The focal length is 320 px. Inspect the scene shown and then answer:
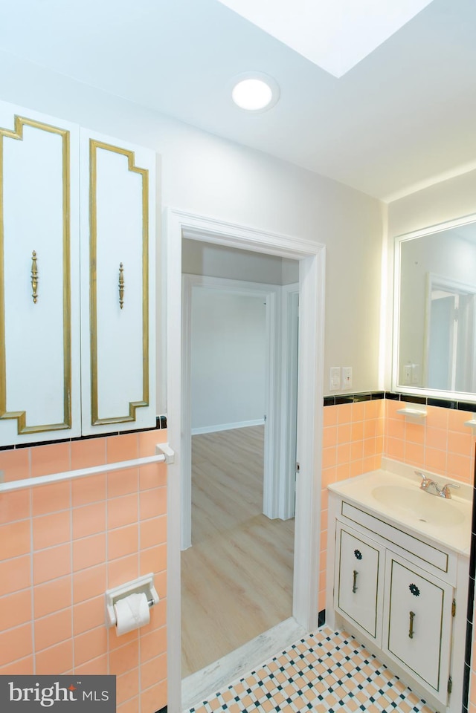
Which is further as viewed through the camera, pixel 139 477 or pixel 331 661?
pixel 331 661

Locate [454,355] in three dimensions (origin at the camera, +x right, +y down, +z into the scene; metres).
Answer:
(1.16, -0.01, 1.70)

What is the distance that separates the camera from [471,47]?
0.94m

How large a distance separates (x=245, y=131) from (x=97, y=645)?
6.84 ft

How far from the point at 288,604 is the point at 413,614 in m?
0.82

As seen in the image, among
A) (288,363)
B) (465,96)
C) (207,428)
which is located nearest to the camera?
(465,96)

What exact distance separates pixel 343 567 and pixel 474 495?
2.97 feet

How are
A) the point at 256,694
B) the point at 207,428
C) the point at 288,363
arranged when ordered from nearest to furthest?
the point at 256,694, the point at 288,363, the point at 207,428

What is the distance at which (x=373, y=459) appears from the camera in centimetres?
199

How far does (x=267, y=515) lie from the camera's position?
2947mm

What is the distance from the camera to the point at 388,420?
1.98 m

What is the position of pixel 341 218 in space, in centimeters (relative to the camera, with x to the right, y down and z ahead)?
(58, -78, 178)

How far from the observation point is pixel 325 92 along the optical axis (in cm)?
111

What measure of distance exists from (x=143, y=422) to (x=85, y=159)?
88 cm

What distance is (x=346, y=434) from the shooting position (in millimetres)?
1846

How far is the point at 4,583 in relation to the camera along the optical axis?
99 cm

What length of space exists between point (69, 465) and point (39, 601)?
451 mm

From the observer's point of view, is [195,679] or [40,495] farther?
[195,679]

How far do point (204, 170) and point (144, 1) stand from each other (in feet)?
1.74

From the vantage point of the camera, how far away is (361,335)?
191 centimetres

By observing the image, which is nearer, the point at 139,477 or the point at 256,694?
the point at 139,477

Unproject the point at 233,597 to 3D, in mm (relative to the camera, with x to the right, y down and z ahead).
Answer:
(-31, 1532, 2004)

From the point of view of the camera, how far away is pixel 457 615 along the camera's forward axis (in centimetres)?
125
